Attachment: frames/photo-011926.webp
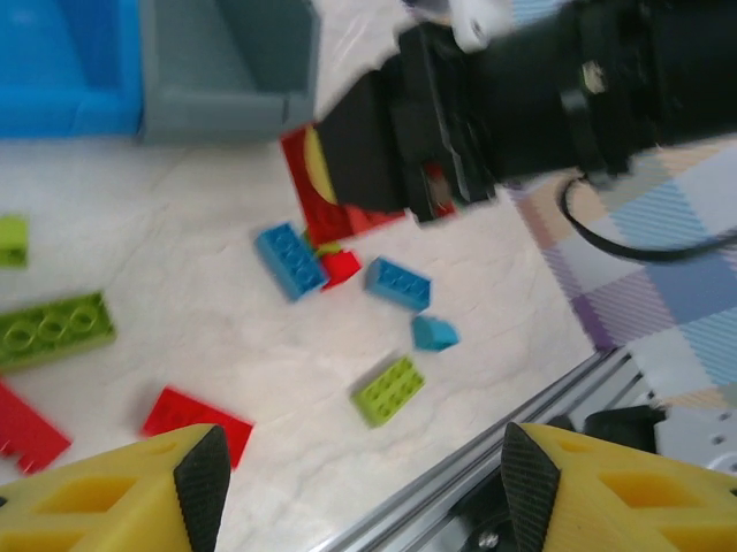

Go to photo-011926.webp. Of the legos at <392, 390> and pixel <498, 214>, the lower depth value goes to the legos at <392, 390>.
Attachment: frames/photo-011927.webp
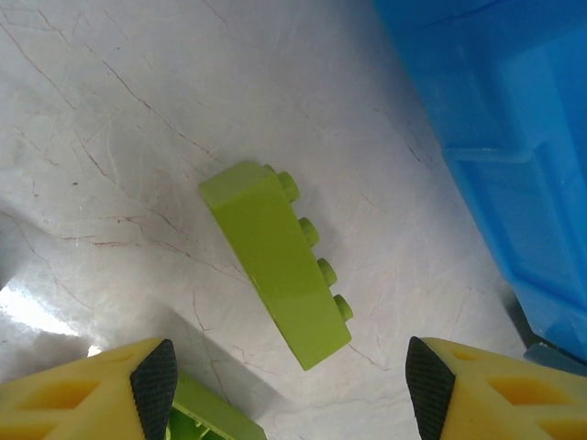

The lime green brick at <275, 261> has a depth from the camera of 10 centimetres.
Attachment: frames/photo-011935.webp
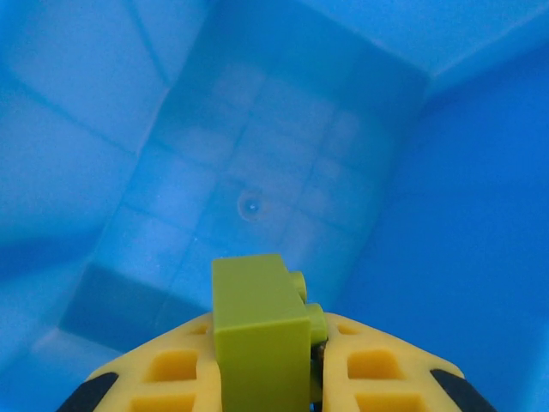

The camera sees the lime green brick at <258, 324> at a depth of 6 centimetres.
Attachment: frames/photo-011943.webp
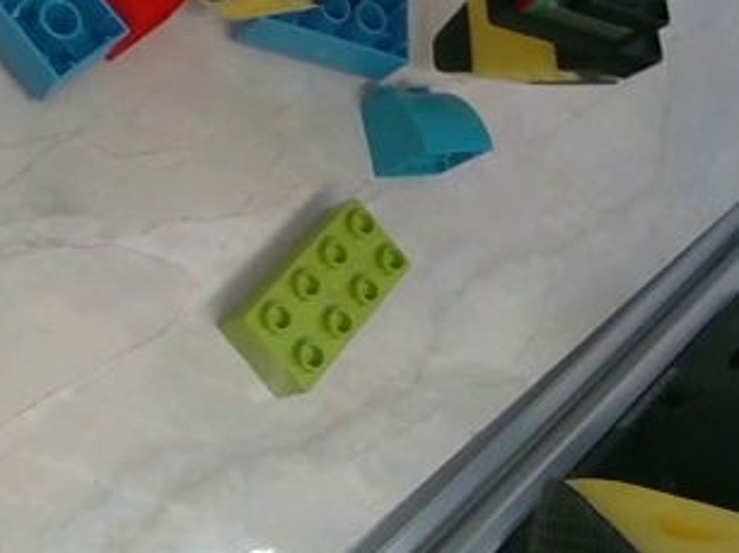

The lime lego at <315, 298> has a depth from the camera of 31 centimetres.
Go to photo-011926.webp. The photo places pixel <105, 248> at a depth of 32 centimetres.
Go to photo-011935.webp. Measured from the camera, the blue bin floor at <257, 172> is 18 centimetres away.
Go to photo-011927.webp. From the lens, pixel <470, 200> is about 13 centimetres away.
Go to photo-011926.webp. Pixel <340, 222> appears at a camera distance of 24 centimetres.
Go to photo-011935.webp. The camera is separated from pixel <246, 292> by 7 centimetres.
